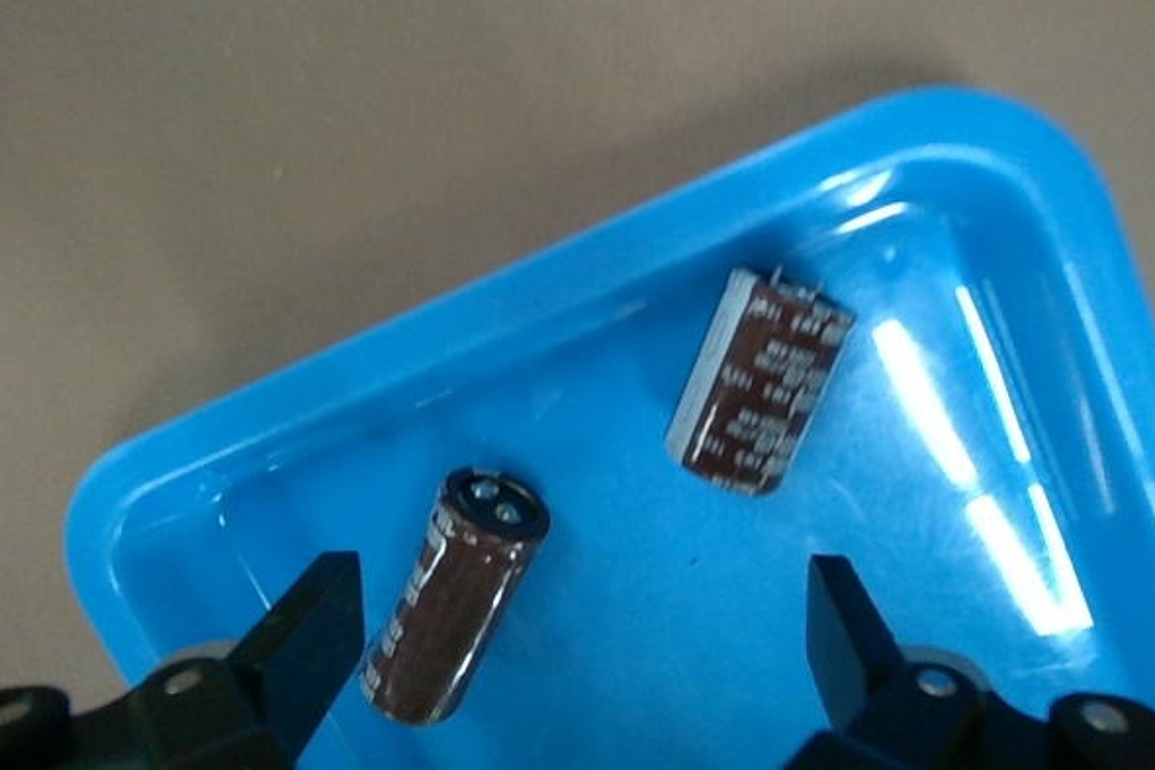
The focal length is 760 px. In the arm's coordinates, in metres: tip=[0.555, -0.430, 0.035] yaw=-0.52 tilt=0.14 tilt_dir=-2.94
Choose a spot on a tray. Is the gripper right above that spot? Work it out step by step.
Tray: at (588, 416)
Where the gripper would land: (609, 515)
Error right in the picture ≈ -0.006 m
Error up in the picture ≈ 0.028 m
Picture right, in the arm's axes = (cos(yaw), sin(yaw)) = (cos(-0.52), sin(-0.52)) = (0.868, -0.497)
Picture up, in the arm's axes = (-sin(yaw), cos(yaw)) = (0.497, 0.868)
Move = error right * picture right + error up * picture up = -0.006 * (0.868, -0.497) + 0.028 * (0.497, 0.868) = (0.009, 0.027) m
Goal = tip + move = (0.555, -0.430) + (0.009, 0.027) = (0.564, -0.403) m
Distance to move = sqrt(0.009^2 + 0.027^2) = 0.028 m
Lined up (within 0.02 m)? 0.028 >= 0.02, so no
